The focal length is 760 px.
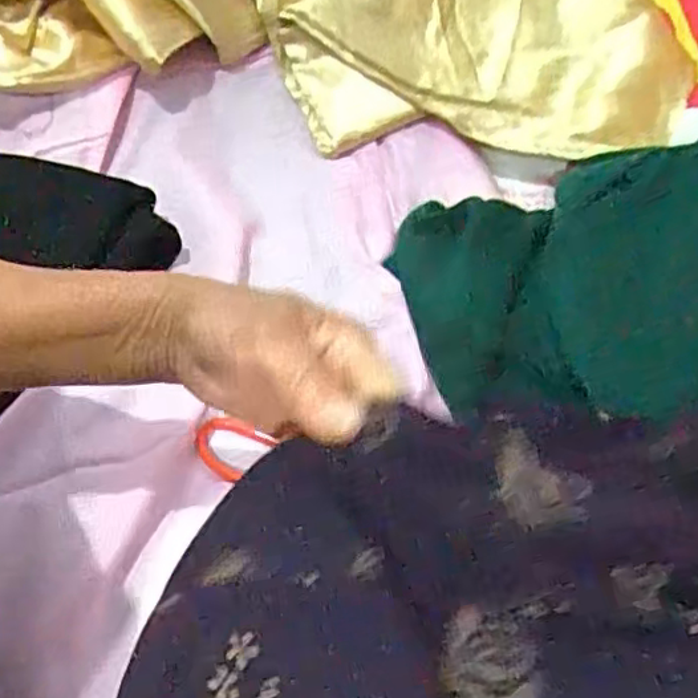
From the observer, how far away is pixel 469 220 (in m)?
0.67

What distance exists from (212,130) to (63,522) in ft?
1.29

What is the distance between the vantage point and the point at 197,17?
0.66m

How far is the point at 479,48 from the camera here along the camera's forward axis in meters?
0.73

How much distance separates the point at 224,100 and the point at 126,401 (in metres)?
0.33

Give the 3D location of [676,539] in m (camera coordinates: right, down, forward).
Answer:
(0.139, 0.085, 0.362)

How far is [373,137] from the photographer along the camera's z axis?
0.72 m

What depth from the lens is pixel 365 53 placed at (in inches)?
28.17

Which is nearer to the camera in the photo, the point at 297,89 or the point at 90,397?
the point at 90,397

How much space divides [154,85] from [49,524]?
413 mm

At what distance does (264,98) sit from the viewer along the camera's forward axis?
2.337ft

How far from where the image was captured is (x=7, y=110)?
0.64 meters

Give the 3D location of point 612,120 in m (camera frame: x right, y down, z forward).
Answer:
(0.219, -0.197, 0.721)

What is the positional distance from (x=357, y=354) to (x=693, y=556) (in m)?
0.18

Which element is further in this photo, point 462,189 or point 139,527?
point 462,189

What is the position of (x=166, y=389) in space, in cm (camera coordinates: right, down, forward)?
(-13.6, 3.0, 53.7)

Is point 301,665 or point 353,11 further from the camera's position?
point 353,11

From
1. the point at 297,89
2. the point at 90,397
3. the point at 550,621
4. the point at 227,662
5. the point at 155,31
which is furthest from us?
the point at 297,89

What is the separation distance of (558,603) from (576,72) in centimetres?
54.6

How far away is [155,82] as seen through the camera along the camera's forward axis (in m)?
0.68

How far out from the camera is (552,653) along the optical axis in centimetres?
33.7

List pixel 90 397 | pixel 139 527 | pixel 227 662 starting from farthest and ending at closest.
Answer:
pixel 90 397
pixel 139 527
pixel 227 662

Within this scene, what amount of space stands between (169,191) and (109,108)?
0.09 metres
